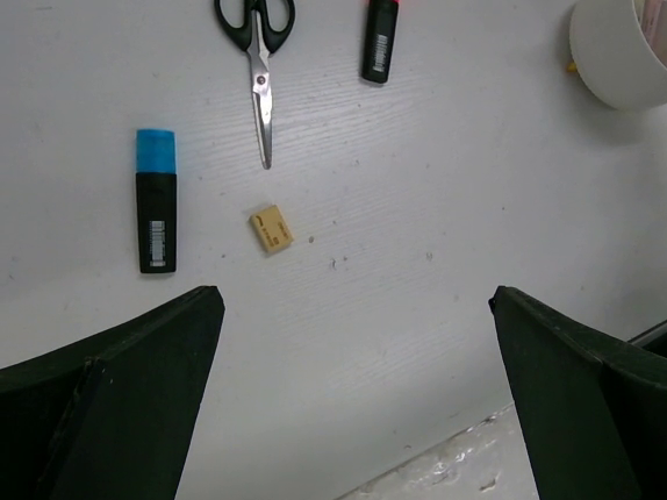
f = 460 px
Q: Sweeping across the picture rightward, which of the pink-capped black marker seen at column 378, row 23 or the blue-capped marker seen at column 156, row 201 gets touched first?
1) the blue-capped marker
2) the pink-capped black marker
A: 1) the blue-capped marker
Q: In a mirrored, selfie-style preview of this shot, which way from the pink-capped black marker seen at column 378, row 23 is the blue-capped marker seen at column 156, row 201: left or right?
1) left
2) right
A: 2) right
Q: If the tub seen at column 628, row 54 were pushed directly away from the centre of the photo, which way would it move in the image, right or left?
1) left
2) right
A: 2) right
